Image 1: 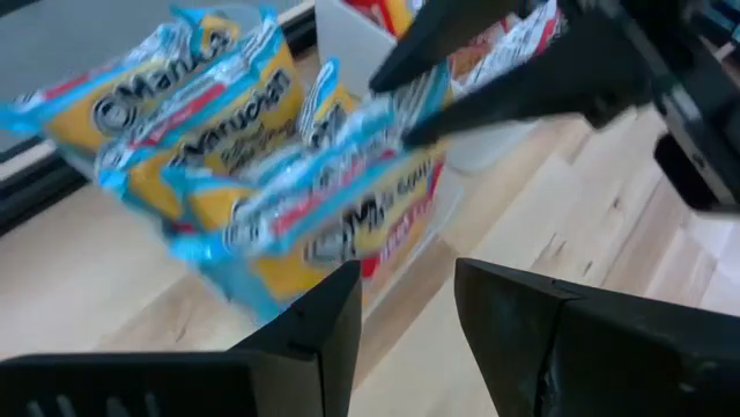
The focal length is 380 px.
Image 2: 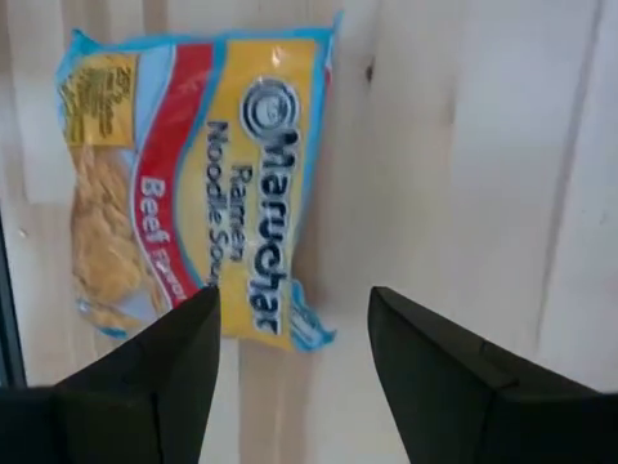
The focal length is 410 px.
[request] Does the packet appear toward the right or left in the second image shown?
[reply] left
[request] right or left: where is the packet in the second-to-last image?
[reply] left
